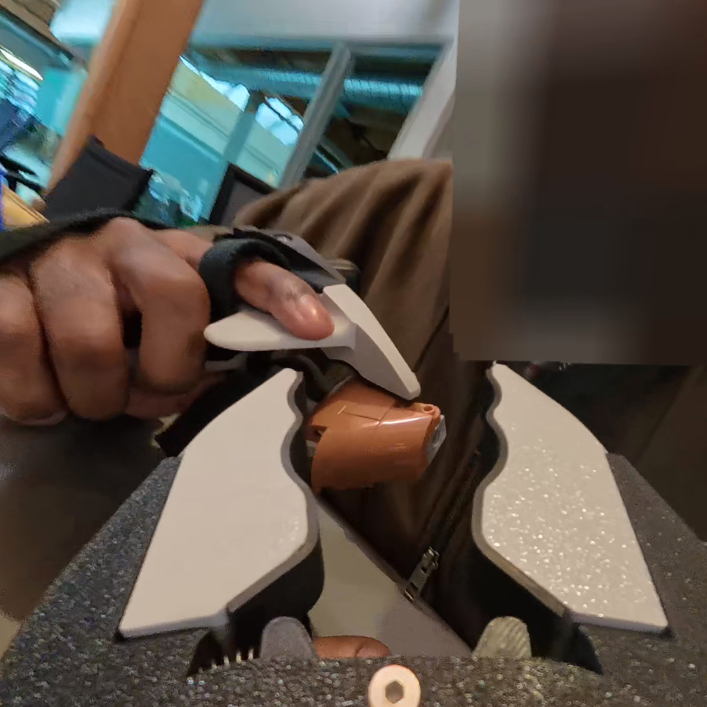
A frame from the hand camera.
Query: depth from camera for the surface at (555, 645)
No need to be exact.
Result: Approximately 6 centimetres.
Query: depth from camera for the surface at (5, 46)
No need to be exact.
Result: Approximately 540 centimetres.
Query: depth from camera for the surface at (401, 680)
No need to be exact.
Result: Approximately 5 centimetres.
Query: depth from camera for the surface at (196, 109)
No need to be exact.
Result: Approximately 480 centimetres.
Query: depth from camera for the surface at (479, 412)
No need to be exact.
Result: Approximately 28 centimetres.
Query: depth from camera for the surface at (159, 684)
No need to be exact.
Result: Approximately 5 centimetres.
